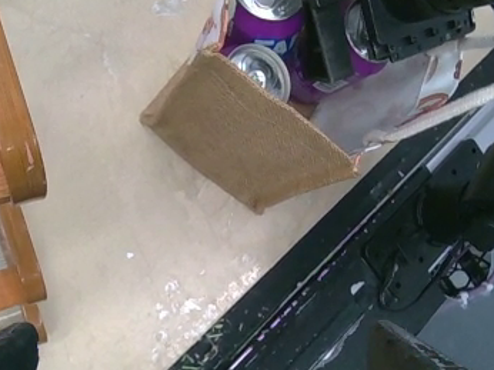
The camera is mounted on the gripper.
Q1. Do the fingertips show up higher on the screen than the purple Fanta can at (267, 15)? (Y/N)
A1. N

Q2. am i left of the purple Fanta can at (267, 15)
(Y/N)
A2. Y

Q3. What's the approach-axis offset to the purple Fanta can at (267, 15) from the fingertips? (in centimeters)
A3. 31

